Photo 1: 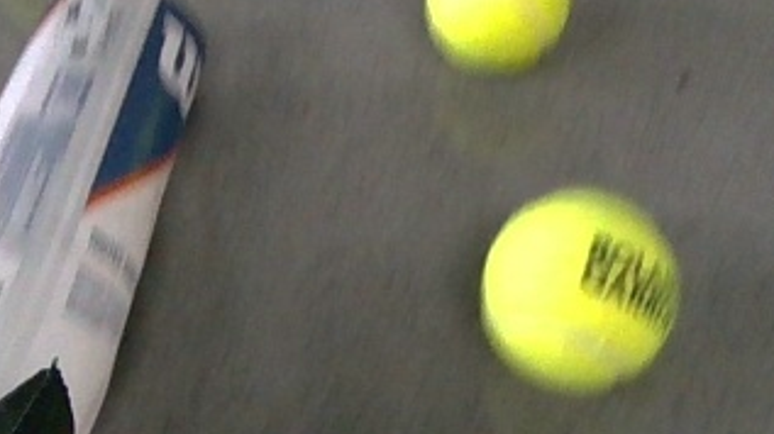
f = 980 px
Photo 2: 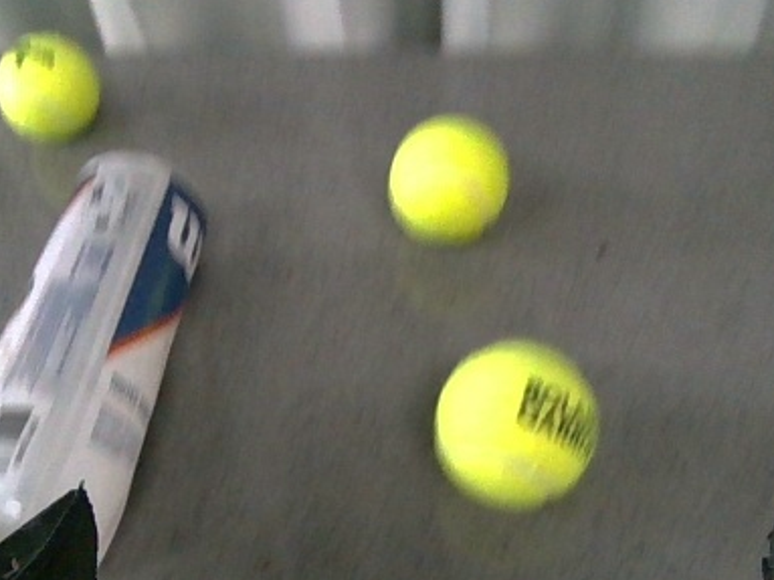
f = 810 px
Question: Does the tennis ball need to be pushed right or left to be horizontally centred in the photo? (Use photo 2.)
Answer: left

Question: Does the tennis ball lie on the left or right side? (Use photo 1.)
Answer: right

